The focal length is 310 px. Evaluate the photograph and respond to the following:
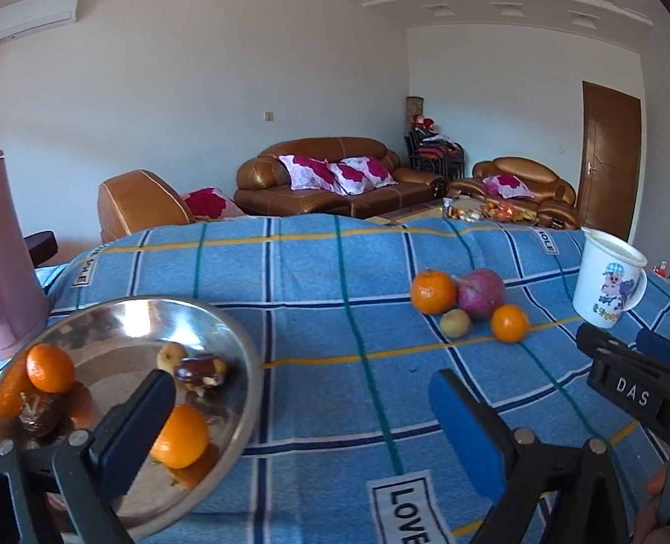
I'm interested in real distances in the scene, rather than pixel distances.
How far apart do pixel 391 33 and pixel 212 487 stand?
4863mm

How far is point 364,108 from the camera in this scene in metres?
3.384

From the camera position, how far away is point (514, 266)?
1.133 feet

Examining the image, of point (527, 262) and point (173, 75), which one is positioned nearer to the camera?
point (527, 262)

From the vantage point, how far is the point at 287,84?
8.434 ft

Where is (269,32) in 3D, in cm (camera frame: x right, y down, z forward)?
(-54.7, -231.5, 222.0)

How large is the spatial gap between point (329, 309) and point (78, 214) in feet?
7.555

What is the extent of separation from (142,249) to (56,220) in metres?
2.138

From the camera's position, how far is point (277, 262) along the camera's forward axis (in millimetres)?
318

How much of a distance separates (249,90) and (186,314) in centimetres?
274.7

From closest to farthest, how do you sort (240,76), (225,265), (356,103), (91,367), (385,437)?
(385,437), (91,367), (225,265), (240,76), (356,103)

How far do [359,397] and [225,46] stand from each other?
2.886m

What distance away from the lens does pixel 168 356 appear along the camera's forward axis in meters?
0.200

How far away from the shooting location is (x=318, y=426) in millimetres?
178

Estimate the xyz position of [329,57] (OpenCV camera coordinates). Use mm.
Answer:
(5, -2391, 2800)

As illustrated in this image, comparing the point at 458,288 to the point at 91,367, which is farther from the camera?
the point at 458,288

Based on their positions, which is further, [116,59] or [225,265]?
[116,59]

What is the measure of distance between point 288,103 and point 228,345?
3.008m

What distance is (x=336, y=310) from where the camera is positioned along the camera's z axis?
300 mm

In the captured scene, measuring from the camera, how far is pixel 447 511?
4.69 inches

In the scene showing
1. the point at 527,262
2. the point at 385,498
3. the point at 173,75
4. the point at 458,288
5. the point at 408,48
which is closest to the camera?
the point at 385,498

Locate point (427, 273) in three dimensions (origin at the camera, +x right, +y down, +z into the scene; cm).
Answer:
(9.2, 0.1, 29.4)

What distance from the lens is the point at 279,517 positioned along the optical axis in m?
0.117
